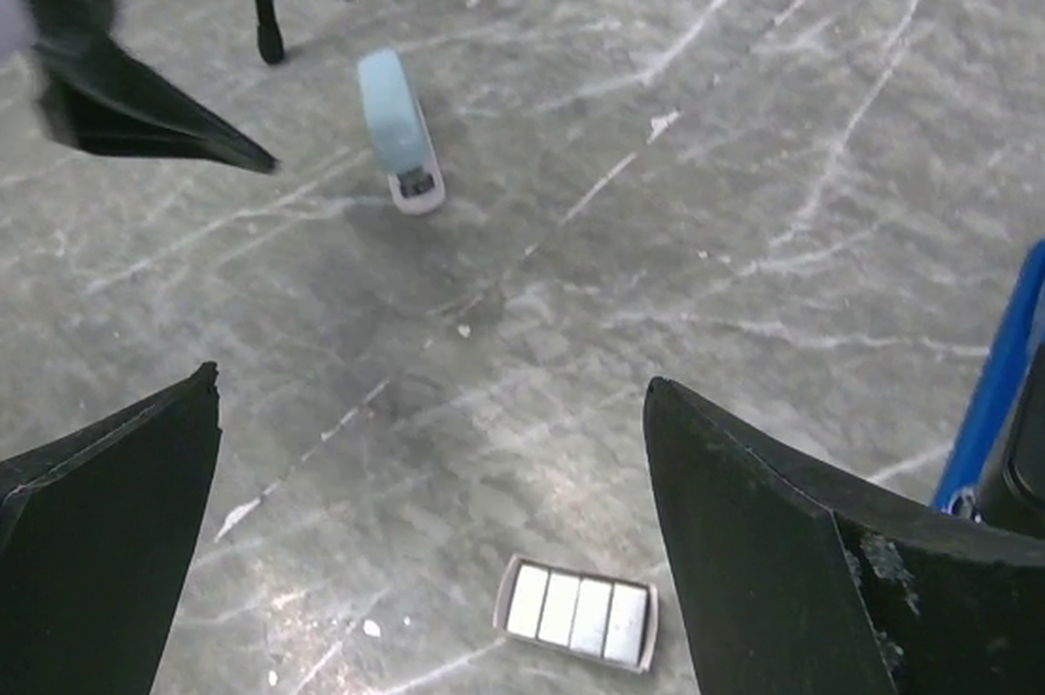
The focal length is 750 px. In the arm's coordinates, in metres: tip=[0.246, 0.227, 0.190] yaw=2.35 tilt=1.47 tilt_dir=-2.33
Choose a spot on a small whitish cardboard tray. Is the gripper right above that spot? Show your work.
Small whitish cardboard tray: pixel (582, 593)
Spot straight below the gripper: (561, 590)
Gap right in the picture ~ 0.008 m
Gap up in the picture ~ -0.002 m
Picture right, in the arm's axes = (cos(yaw), sin(yaw)) = (cos(2.35), sin(2.35)) = (-0.703, 0.711)
Picture up, in the arm's axes = (-sin(yaw), cos(yaw)) = (-0.711, -0.703)
Move = gap right * picture right + gap up * picture up = 0.008 * (-0.703, 0.711) + (-0.002) * (-0.711, -0.703) = (-0.004, 0.007) m
Target = tip + move = (0.246, 0.227) + (-0.004, 0.007) = (0.242, 0.234) m
Length of the move = sqrt((-0.004)**2 + 0.007**2) = 0.008 m
Lined up (within 0.02 m)? 0.008 < 0.02, so yes
